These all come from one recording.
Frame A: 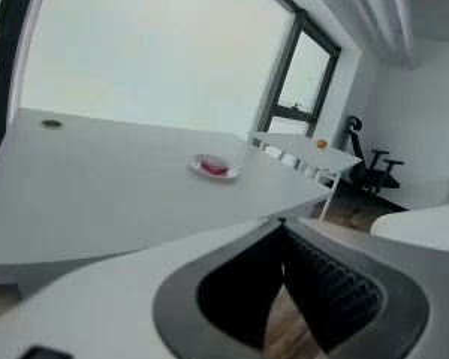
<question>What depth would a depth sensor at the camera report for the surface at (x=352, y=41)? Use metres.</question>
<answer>1.521 m.</answer>
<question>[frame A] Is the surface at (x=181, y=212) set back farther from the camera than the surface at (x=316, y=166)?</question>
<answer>Nope.</answer>
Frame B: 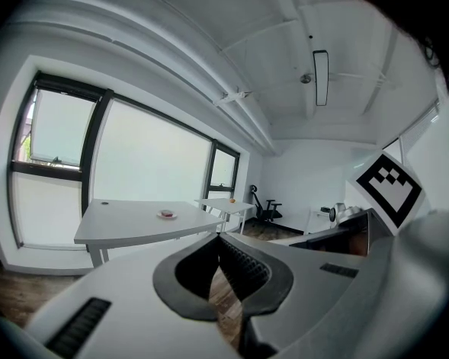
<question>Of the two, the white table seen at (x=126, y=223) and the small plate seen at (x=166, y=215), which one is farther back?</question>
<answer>The small plate.</answer>
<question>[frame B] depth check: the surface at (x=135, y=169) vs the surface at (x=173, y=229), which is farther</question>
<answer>The surface at (x=135, y=169).</answer>
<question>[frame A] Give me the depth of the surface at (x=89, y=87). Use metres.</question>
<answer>0.931 m.</answer>
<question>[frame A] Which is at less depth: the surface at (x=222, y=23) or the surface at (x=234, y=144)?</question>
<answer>The surface at (x=234, y=144).</answer>
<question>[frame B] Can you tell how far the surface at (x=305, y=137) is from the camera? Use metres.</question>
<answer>2.572 m.</answer>
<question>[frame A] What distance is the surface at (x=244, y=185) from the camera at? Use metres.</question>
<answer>0.629 m.</answer>
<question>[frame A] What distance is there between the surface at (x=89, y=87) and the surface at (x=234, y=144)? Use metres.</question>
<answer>0.703 m.</answer>
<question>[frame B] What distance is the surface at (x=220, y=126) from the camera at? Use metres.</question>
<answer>1.580 m.</answer>
